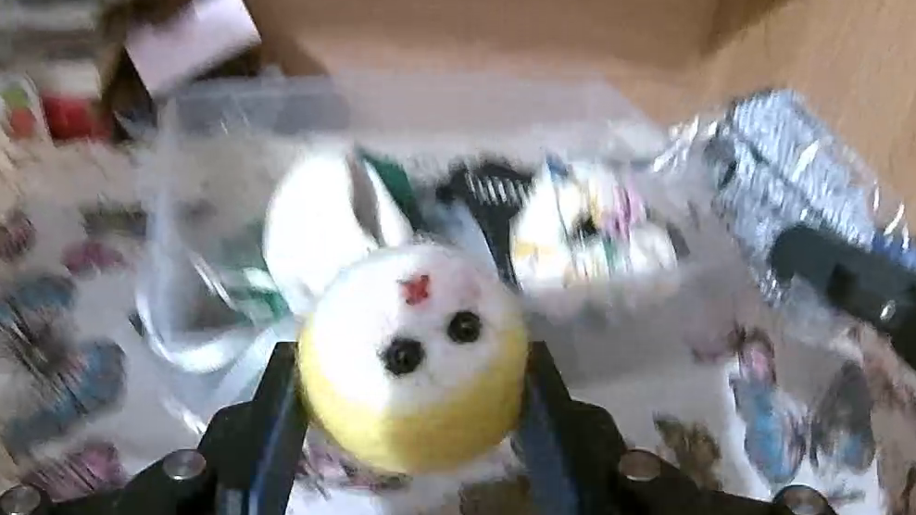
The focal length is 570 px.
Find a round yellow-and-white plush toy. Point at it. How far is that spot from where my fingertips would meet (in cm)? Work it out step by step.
Where the fingertips would meet: pixel (411, 363), depth ≈ 13.1 cm
Round yellow-and-white plush toy: pixel (415, 341), depth ≈ 10.0 cm
Ahead = object depth - fingertip depth = 10.0 - 13.1 = -3.1 cm
Right of the fingertips ≈ 0.1 cm
Down from the fingertips ≈ -1.2 cm
Distance = sqrt(ahead^2 + right^2 + down^2) = sqrt((-3.1)^2 + 0.1^2 + (-1.2)^2) = 3.3 cm
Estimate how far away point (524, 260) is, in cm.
23.9
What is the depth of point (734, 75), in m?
0.47
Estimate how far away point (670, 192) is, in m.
0.31
